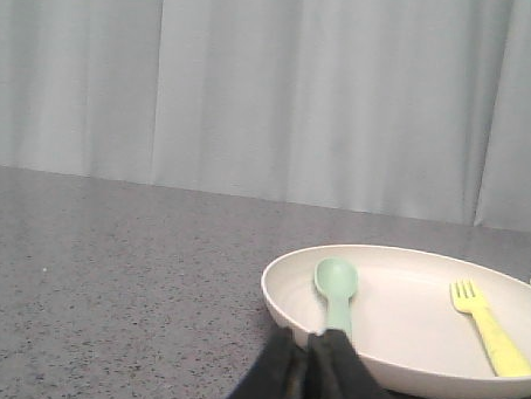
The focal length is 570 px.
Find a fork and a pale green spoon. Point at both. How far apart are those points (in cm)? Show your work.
Fork: pixel (489, 329), depth ≈ 40.9 cm
Pale green spoon: pixel (335, 289), depth ≈ 44.1 cm
Offset in the image plane ≈ 11.1 cm
Depth offset = 44.1 − 40.9 = 3.2 cm
Straight-line distance = √(offset in the image plane² + depth offset²) = √(11.1² + 3.2²) = 11.6 cm
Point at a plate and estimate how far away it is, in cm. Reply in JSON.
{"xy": [408, 375], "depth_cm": 30.6}
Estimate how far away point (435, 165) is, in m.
0.77
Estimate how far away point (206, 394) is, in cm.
31.0
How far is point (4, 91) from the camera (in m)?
0.74
